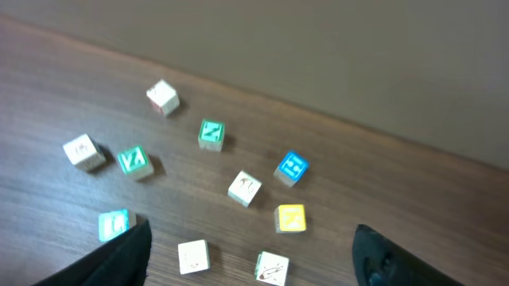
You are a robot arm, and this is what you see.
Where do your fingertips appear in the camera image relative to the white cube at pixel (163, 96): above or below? Below
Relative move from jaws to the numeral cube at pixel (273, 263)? Right 2.2 centimetres, down 16.7 centimetres, forward 13.0 centimetres
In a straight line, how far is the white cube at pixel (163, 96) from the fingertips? About 30.3 centimetres
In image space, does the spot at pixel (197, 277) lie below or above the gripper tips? Below
